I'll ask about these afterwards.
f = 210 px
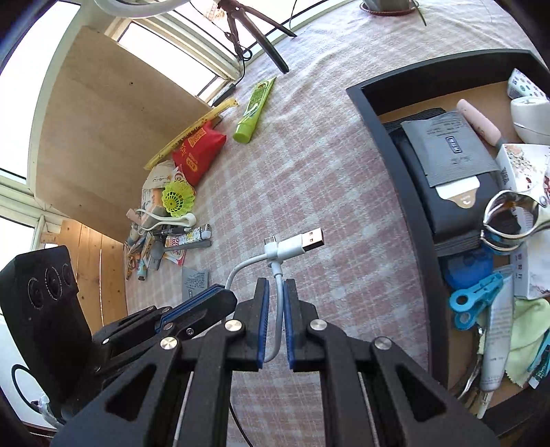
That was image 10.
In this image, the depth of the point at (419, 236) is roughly 11 centimetres.
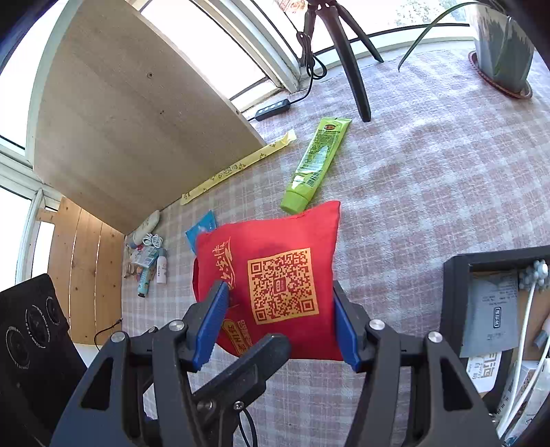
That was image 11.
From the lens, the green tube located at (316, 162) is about 26 centimetres away.
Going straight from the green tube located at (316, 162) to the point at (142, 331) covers 55 centimetres.
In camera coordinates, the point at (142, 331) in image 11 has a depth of 42 centimetres.
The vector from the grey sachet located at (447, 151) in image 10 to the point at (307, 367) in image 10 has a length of 18 centimetres.
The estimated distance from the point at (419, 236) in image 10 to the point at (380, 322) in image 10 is 8 centimetres.
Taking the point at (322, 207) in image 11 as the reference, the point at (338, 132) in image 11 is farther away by 14 centimetres.
